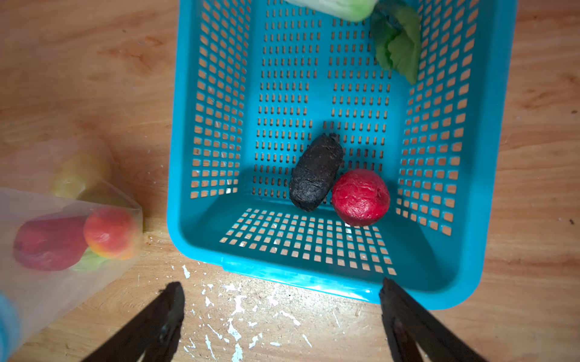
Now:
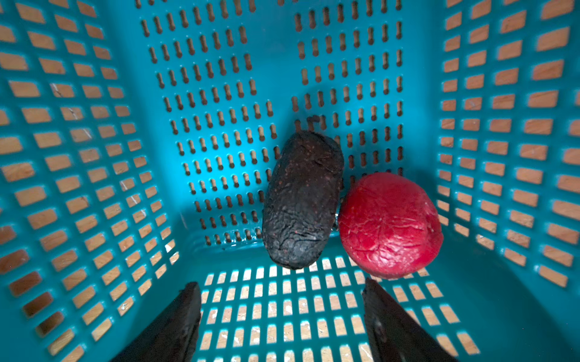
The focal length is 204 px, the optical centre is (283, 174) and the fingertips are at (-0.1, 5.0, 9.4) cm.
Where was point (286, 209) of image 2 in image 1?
[306, 166]
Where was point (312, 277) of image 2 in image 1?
[310, 222]
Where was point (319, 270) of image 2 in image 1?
[315, 221]
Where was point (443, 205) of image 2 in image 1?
[399, 201]
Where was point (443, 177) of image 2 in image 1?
[401, 183]
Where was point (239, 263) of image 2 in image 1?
[268, 208]
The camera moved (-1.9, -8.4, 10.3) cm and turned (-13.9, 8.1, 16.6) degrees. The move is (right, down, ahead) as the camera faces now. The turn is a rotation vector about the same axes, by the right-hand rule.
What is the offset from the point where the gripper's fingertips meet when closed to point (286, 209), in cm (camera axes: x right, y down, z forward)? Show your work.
In image 1: (306, 166)
Lens distortion: small
With the camera's turn undone = (306, 166) rotated by (13.9, -8.1, -16.6) degrees = (267, 113)
Disparity in y = 113 - 209 = -96 px
Pixels from centre = 113 - 174 = -61 px
Depth = (focal length · move down - pixels from centre · move ahead) / disparity = (204 · (-8.4) - (-61) · 10.3) / (-96) = (-1713.6 - (-628.3)) / (-96) = -1085.3 / (-96) = 11.3 cm
Right of the camera = (x - centre x) · depth / focal length = (286 - 283) · 11.3 / 204 = 0.2 cm
Down from the camera = (y - centre y) · depth / focal length = (209 - 174) · 11.3 / 204 = 1.9 cm
From the fingertips = (right, down, depth) - fingertips = (0.2, 1.9, 11.3) - (-0.1, 5.0, 9.4) = (0.3, -3.1, 1.9) cm
Between the fingers? no
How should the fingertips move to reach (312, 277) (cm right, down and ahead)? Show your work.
In image 1: (310, 222)
Lens distortion: small
With the camera's turn undone = (310, 222) rotated by (13.9, -8.1, -16.6) degrees = (286, 167)
Disparity in y = 167 - 277 = -110 px
Pixels from centre = 167 - 174 = -7 px
Depth = (focal length · move down - pixels from centre · move ahead) / disparity = (204 · (-8.4) - (-7) · 10.3) / (-110) = (-1713.6 - (-72.1)) / (-110) = -1641.5 / (-110) = 14.9 cm
Right of the camera ≈ 2.2 cm
Down from the camera ≈ 7.1 cm
From the fingertips = (right, down, depth) - fingertips = (2.2, 7.1, 14.9) - (-0.1, 5.0, 9.4) = (2.3, 2.1, 5.5) cm
Between the fingers? no
